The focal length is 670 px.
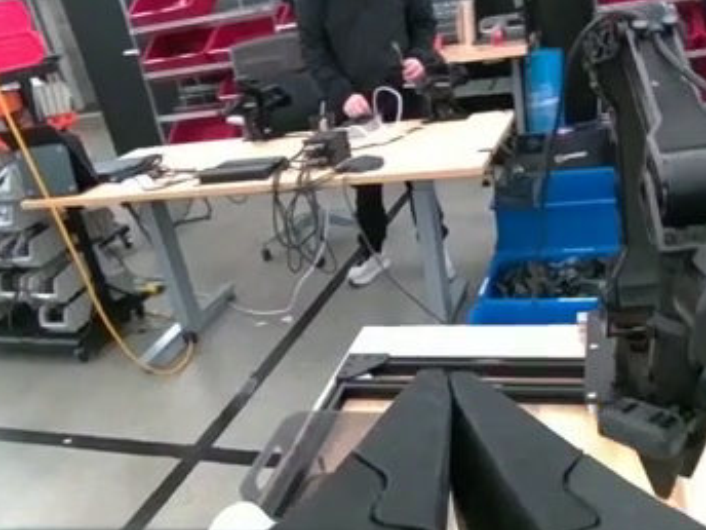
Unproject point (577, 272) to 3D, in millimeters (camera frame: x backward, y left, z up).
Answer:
(-2500, -862, -28)

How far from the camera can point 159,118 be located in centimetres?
542.3

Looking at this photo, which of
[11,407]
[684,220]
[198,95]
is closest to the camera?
[684,220]

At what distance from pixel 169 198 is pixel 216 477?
0.977m

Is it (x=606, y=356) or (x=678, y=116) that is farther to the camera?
(x=606, y=356)

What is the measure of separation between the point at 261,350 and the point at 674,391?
8.073 ft

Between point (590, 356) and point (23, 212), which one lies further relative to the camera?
point (23, 212)

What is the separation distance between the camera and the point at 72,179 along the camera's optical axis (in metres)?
2.590

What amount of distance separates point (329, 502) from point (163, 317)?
3400 mm

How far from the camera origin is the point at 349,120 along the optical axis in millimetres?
2657

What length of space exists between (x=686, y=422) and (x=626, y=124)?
0.997ft

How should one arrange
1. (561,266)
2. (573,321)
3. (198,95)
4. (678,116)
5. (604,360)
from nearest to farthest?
(678,116) < (604,360) < (573,321) < (561,266) < (198,95)

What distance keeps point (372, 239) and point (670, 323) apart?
9.071 ft

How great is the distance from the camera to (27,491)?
2.252 m

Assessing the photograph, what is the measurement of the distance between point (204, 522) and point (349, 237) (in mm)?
2142

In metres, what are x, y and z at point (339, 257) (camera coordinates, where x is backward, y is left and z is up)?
(-3.609, 0.066, 0.036)

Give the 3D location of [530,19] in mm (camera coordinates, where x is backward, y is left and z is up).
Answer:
(-4063, -1091, 1499)

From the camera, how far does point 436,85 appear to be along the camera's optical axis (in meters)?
2.562

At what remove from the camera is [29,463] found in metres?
2.405

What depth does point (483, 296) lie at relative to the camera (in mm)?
2428

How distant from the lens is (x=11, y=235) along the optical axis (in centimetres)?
288.8

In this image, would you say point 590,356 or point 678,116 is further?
point 590,356

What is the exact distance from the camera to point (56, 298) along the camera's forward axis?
2912mm
